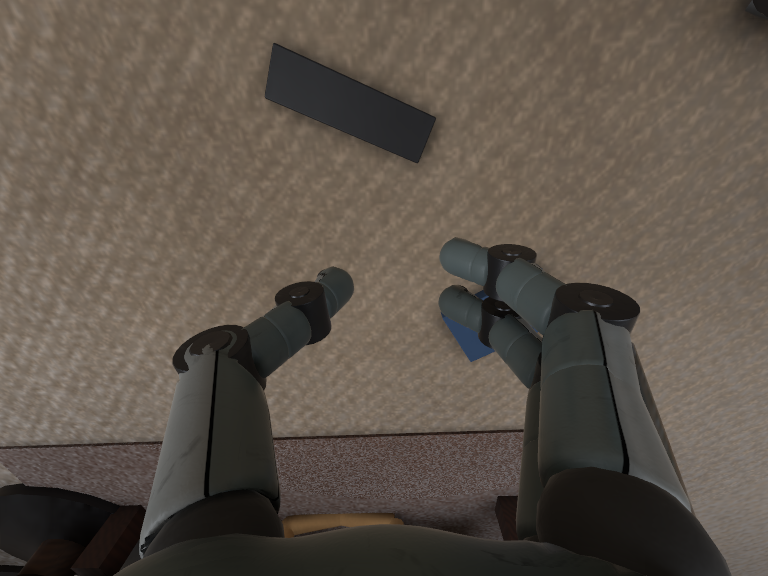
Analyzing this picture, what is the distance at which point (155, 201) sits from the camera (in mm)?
360

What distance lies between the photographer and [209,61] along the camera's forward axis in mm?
295

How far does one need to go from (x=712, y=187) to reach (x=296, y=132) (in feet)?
1.68

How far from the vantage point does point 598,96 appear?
306mm

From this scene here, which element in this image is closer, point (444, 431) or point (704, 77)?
point (704, 77)

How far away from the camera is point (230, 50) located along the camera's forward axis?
290 mm

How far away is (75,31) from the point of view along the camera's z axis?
28.5 centimetres

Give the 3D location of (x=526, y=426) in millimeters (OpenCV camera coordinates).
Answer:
(38, 36, 74)

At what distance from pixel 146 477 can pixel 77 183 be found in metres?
0.63

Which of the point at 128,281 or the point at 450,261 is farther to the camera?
the point at 128,281

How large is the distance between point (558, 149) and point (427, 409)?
45.5 centimetres

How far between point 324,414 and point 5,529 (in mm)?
886

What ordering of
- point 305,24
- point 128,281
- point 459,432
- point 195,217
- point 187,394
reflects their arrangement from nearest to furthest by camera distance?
point 187,394
point 305,24
point 195,217
point 128,281
point 459,432

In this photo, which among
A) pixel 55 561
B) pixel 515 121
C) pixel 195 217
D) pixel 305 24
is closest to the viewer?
pixel 305 24

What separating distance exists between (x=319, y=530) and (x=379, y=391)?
19.95 inches

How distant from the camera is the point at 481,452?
0.57 meters

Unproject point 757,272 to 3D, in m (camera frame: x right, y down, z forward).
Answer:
(0.529, -0.022, 0.397)

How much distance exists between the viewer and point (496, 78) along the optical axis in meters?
0.30

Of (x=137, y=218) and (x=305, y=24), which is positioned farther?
(x=137, y=218)

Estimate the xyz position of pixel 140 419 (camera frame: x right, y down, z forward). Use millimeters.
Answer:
(-474, 256, 546)

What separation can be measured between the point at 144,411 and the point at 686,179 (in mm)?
926

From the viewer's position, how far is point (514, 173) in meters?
0.34

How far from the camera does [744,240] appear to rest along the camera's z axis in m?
0.38
